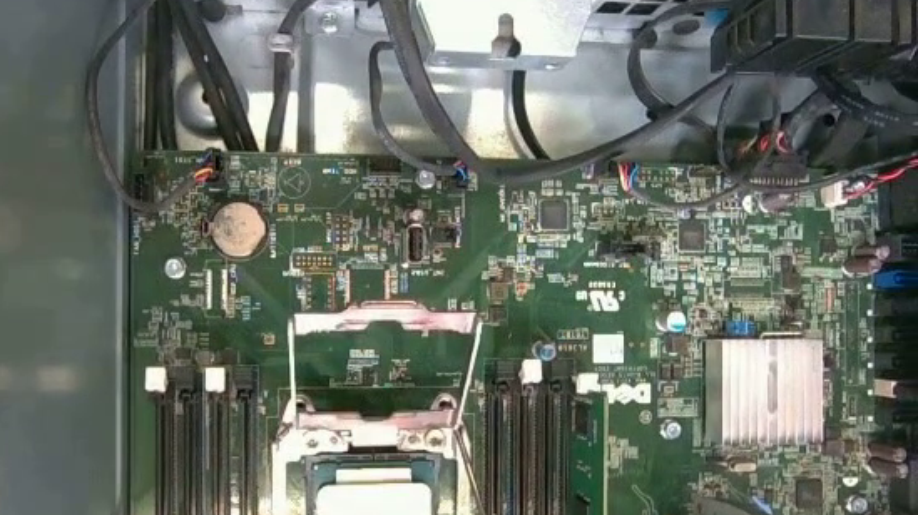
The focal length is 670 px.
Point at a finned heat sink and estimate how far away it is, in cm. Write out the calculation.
Position in the image: (763, 390)
Opposite edges: (706, 392), (823, 392)
Size in the image = 823 - 706 = 117 px
Real size ~ 4.8 cm
Distance = focal length * real size / size in the image = 670 * 4.8 / 117 = 27.5 cm
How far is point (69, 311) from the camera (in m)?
0.198
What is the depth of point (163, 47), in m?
0.265
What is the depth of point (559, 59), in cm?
18.4
